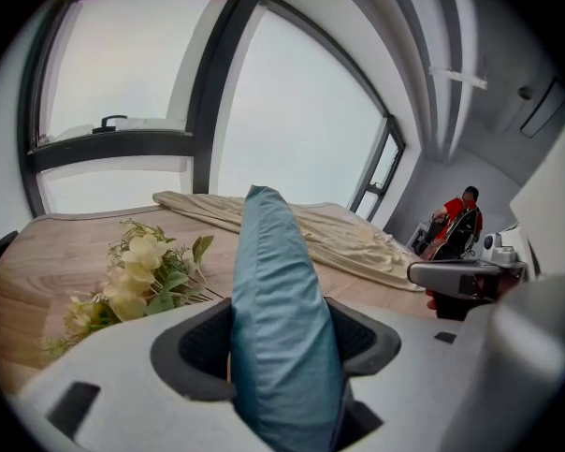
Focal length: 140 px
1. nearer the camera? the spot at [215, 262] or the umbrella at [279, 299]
The umbrella at [279, 299] sits closer.
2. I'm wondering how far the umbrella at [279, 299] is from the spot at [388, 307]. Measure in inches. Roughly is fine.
They're about 12 inches apart.
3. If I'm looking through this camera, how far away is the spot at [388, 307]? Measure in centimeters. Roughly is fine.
Its depth is about 23 centimeters.
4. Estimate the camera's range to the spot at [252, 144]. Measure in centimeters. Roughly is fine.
Looks like 70 centimeters.
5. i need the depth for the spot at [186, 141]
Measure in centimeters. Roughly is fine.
47 centimeters, roughly.
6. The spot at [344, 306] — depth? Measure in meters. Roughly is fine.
Looks like 0.09 meters.
